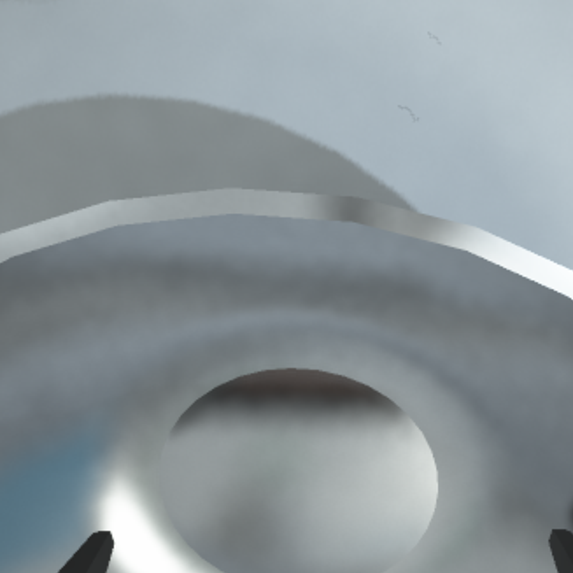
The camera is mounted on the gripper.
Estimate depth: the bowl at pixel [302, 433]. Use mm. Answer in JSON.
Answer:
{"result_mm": 126}
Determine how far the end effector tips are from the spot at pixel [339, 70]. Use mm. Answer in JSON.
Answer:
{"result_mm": 98}
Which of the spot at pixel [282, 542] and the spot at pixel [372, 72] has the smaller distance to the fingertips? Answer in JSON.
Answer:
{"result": "spot at pixel [282, 542]"}
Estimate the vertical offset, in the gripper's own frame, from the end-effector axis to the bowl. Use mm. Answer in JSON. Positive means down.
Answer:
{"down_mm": -10}
